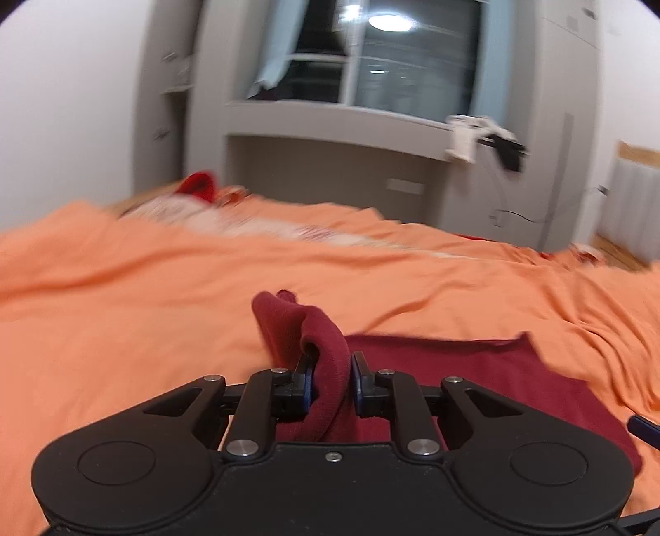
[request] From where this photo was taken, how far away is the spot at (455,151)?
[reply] 1.49 metres.
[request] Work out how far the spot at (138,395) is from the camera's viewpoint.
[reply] 0.22 metres.
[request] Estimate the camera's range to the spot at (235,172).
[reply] 1.93 metres.
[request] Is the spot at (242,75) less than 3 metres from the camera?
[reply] Yes.
